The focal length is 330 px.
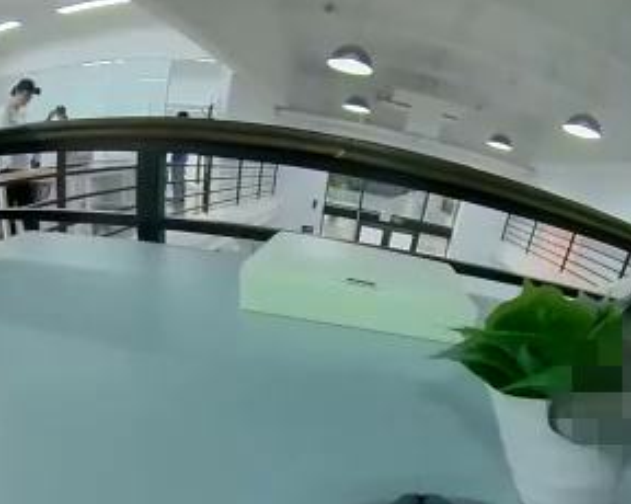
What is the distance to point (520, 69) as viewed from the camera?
4255 mm

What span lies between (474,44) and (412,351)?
212.02 inches

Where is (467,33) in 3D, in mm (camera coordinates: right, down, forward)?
(1873, -3151, 4070)

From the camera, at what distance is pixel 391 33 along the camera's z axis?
15.307 feet

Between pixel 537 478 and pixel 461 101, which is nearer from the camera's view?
pixel 537 478

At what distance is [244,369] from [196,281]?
0.260 metres

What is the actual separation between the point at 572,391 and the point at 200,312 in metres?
0.415

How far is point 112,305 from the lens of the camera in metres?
0.427

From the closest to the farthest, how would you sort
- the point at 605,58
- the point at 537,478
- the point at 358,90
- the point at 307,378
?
the point at 537,478 → the point at 307,378 → the point at 605,58 → the point at 358,90

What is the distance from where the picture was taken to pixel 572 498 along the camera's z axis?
0.424 ft

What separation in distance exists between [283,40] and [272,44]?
0.783 feet

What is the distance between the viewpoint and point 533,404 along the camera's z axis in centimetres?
14.7

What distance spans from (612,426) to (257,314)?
15.92 inches

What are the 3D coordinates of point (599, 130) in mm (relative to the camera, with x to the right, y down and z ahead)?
(3353, -1766, 3194)

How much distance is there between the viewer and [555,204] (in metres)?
0.670

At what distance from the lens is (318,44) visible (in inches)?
209.97

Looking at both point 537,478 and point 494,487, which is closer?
point 537,478

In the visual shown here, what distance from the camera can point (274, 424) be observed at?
0.807ft

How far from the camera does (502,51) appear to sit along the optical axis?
409.2cm

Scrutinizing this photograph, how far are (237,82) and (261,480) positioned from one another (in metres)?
5.815

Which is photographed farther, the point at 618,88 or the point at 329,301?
the point at 618,88

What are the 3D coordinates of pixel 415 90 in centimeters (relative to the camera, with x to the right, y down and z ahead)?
(163.6, -297.6, 574.6)

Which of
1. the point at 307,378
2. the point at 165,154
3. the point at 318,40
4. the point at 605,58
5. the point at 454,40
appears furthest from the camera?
the point at 318,40
